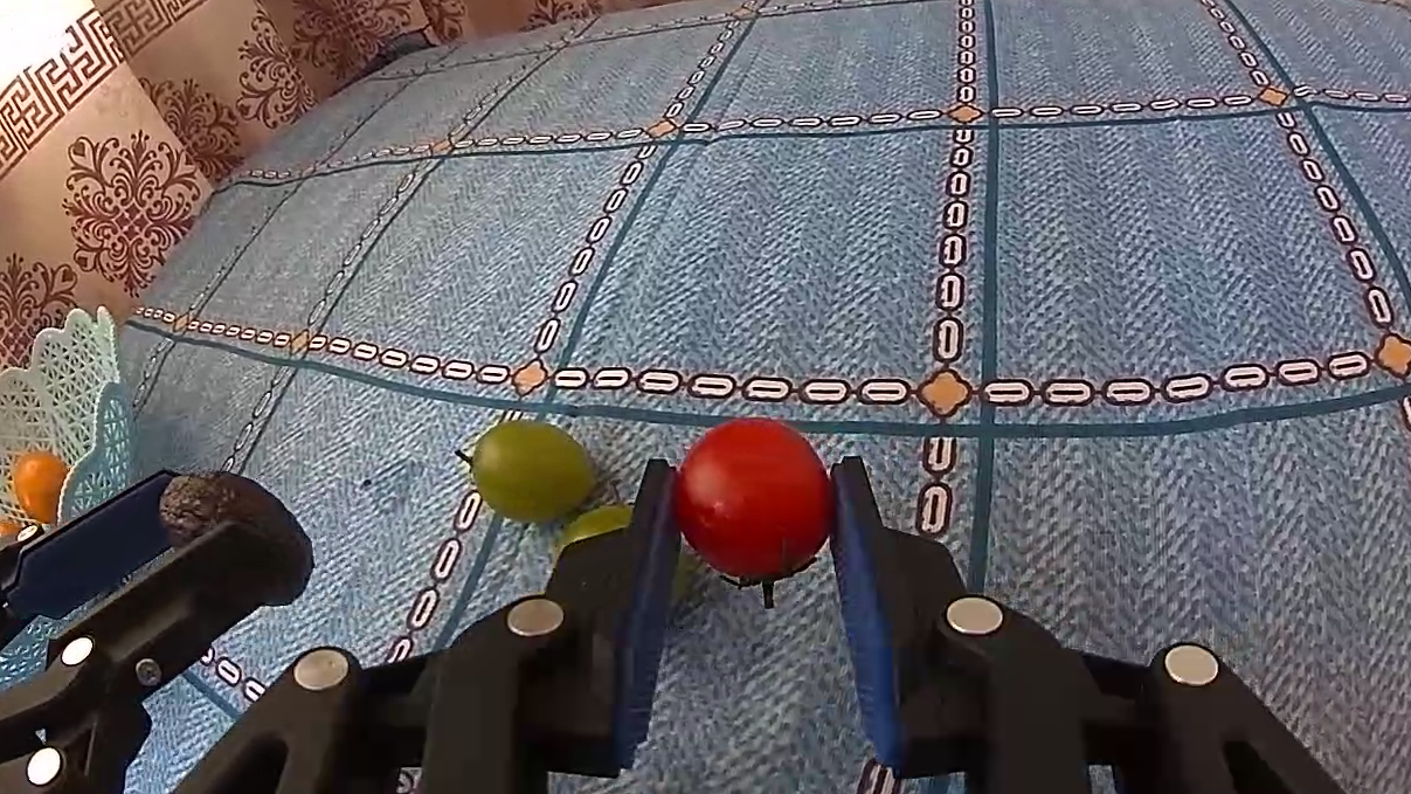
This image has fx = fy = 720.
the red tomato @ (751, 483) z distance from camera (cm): 11.2
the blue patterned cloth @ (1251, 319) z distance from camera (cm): 15.8
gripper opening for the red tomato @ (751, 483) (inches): 1.0
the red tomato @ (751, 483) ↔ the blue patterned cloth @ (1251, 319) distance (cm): 14.2
